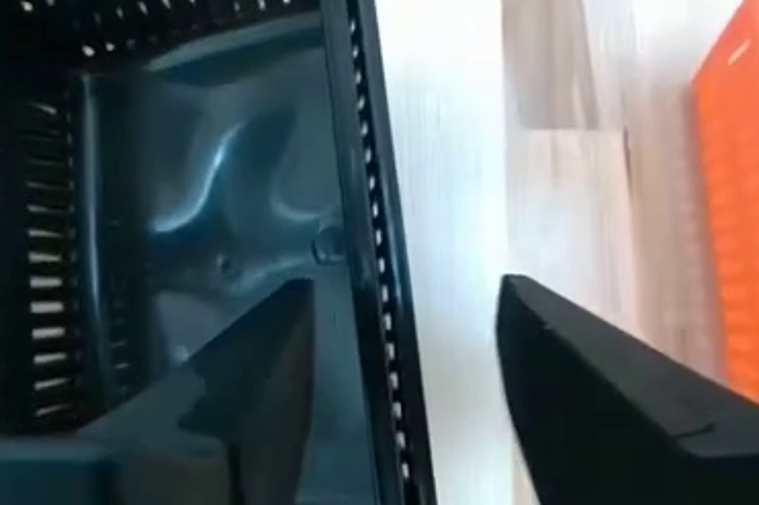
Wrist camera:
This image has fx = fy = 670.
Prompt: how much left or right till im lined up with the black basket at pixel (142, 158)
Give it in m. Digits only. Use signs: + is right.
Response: -0.071

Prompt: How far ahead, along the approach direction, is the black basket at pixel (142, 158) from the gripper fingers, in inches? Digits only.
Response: 3.9

